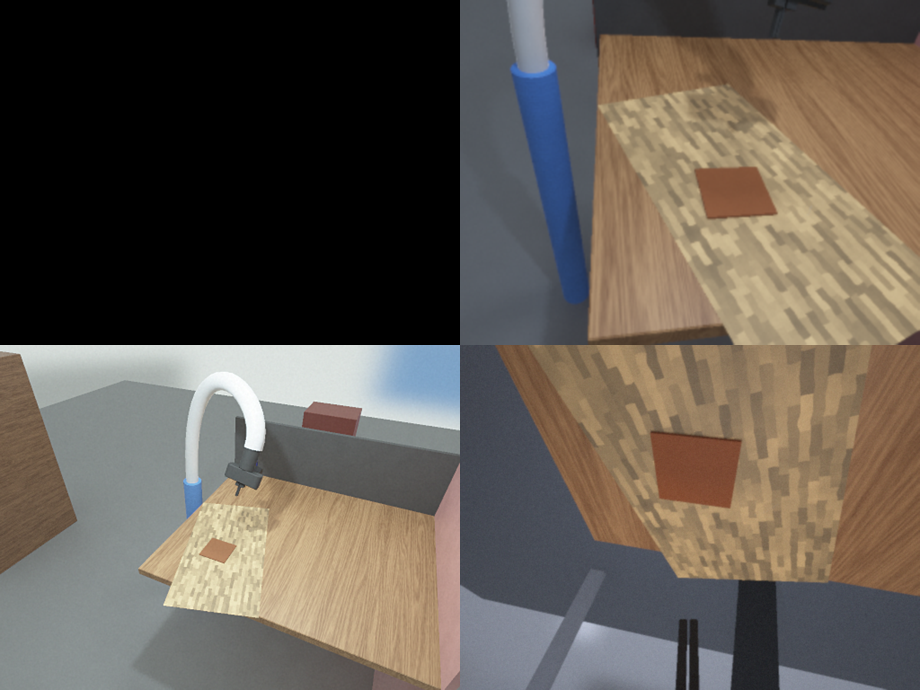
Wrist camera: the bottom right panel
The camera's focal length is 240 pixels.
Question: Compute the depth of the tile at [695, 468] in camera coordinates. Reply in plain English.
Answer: Around 0.30 m.

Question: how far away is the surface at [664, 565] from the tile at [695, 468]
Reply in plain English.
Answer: Looks like 2.06 m.

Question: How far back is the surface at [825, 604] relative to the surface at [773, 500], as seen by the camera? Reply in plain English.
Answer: Around 1.88 m, I think.

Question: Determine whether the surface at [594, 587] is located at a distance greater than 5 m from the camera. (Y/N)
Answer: N

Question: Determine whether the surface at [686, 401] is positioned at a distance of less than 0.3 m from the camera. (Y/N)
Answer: Y

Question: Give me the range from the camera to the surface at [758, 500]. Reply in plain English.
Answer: Its depth is about 0.33 m.

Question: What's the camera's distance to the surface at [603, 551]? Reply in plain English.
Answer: Close to 2.32 m.

